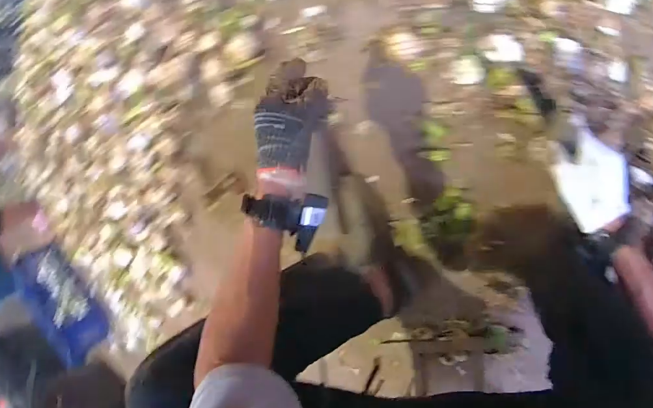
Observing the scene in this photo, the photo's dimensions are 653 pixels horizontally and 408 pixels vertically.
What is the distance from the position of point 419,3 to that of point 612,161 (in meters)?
0.344

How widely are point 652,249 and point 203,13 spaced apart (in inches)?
32.93

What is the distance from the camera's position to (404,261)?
70.2 centimetres

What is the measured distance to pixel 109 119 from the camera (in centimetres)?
83.7

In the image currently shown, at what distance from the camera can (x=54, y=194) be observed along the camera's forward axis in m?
1.145

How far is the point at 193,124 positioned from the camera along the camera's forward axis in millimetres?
791

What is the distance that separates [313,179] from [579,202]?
409 millimetres

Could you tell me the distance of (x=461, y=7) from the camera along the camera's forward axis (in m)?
0.484

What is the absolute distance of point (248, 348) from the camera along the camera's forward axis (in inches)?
16.33

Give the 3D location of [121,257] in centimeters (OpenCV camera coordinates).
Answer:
(-63.1, 17.9, 111.2)

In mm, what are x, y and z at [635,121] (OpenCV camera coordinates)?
(426, -103, 424)

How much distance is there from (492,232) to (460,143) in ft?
0.505

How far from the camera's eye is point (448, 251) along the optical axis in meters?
0.649

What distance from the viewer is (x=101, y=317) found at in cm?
152.7

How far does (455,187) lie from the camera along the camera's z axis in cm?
59.4

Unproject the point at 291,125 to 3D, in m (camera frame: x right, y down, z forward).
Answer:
(-0.040, -0.088, 0.444)

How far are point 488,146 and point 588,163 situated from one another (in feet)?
0.648
